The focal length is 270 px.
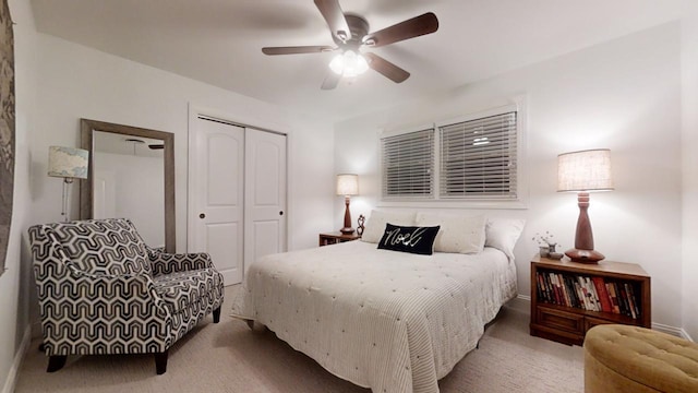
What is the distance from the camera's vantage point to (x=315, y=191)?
4477 mm

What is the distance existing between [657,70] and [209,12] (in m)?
3.46

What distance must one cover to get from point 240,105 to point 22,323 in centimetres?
278

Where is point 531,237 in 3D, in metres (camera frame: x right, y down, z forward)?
(1.81, 0.40, 2.71)

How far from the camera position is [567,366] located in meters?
1.82

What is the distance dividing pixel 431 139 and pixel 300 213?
2.19m

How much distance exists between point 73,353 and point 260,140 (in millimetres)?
2786

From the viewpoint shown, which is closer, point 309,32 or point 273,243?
point 309,32

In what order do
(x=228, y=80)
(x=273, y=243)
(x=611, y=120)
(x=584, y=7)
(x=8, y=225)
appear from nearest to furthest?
1. (x=8, y=225)
2. (x=584, y=7)
3. (x=611, y=120)
4. (x=228, y=80)
5. (x=273, y=243)

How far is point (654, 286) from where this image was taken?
2.16 m

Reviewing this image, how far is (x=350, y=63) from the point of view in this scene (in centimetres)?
208

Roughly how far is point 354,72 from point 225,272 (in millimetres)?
2842

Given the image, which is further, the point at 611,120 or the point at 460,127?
the point at 460,127

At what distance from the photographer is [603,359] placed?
1.23 meters

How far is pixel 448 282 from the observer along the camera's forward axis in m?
1.64

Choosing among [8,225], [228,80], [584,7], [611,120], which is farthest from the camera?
[228,80]

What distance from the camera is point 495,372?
1.74 meters

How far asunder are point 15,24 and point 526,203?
4009mm

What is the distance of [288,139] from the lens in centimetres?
410

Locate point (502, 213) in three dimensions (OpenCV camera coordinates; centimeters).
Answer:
(162, 18, 291)

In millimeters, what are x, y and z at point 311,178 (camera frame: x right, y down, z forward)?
(-604, -289, 4410)

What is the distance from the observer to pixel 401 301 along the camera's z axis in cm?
133

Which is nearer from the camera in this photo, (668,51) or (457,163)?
(668,51)
